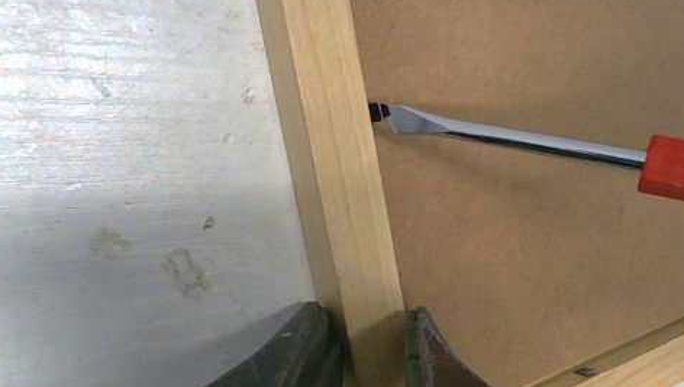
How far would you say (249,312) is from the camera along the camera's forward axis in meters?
0.143

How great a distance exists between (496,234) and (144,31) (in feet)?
0.317

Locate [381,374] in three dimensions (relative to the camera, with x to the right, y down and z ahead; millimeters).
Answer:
(9, 42, 141)

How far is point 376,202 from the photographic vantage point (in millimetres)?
139

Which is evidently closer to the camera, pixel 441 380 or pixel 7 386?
pixel 441 380

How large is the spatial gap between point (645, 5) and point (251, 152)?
0.127m

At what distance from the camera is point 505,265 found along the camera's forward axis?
0.165 metres

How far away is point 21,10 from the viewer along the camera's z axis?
124 millimetres

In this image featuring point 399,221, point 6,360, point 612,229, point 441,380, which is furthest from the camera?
point 612,229

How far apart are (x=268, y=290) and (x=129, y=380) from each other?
35mm

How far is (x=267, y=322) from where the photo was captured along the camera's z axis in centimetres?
14.5

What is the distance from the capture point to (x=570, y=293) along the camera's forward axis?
0.175 metres

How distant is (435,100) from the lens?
155 millimetres

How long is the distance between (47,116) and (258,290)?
0.056 metres

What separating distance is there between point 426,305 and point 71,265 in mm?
81

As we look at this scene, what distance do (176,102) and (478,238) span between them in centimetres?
8.1

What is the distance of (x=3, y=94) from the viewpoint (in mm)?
124

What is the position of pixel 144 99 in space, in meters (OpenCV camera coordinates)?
(-0.040, -0.019, 0.134)

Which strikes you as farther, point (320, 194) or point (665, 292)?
point (665, 292)

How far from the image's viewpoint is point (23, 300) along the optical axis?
0.410 feet

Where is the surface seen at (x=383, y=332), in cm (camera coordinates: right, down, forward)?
(1.0, 3.2, 14.1)

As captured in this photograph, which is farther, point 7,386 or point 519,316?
point 519,316

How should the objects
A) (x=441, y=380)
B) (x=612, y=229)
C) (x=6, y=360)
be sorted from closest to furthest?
1. (x=441, y=380)
2. (x=6, y=360)
3. (x=612, y=229)
